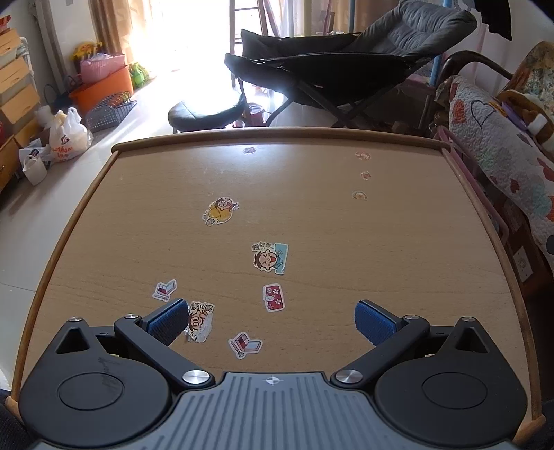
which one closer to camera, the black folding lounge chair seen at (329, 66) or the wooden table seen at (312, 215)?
The wooden table.
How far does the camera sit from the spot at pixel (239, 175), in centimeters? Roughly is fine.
26 centimeters.
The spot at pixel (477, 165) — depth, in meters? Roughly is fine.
0.69 meters.
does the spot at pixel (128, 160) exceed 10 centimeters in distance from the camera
Yes.
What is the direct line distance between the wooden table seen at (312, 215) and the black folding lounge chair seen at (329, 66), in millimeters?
561 millimeters.
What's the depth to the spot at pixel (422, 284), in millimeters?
177 millimeters.
